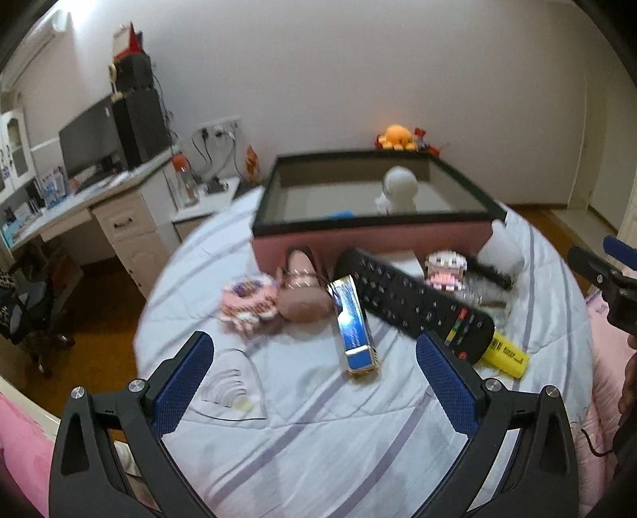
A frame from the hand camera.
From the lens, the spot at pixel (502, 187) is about 58.4 in away.
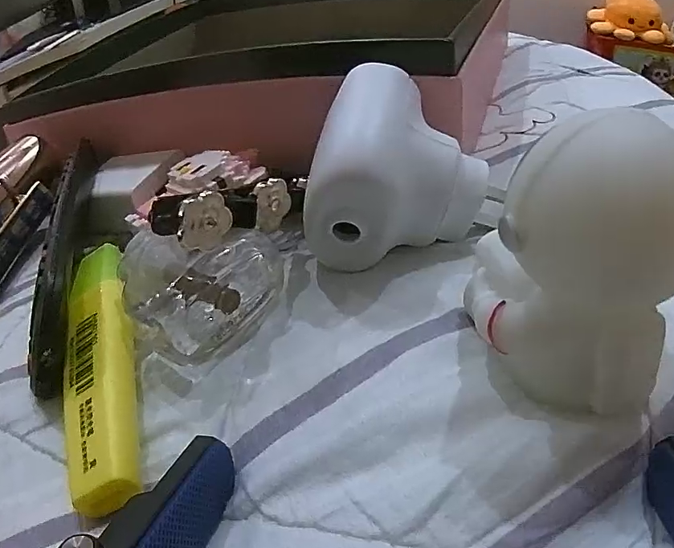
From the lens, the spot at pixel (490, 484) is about 3.5 in away.
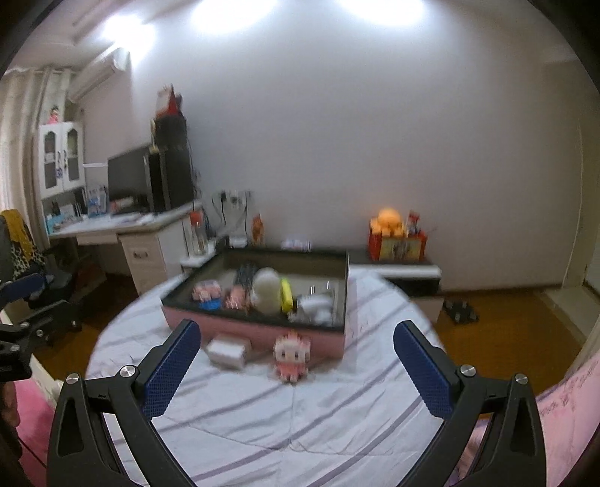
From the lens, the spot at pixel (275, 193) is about 53.9 in away.
